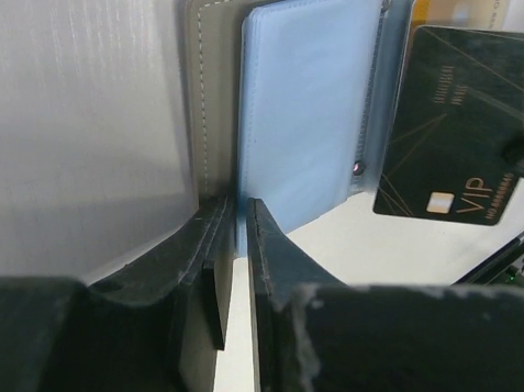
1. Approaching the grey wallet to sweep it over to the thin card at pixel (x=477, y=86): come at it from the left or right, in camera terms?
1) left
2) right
1) left
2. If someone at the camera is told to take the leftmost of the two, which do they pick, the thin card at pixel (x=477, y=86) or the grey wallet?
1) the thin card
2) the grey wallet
2) the grey wallet
